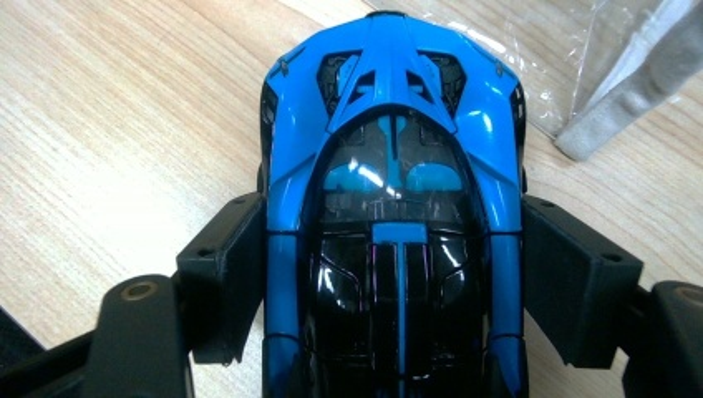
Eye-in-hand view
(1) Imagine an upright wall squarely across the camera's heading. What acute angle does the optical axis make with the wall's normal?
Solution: Around 79°.
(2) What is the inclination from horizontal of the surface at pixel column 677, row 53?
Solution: Around 82°.
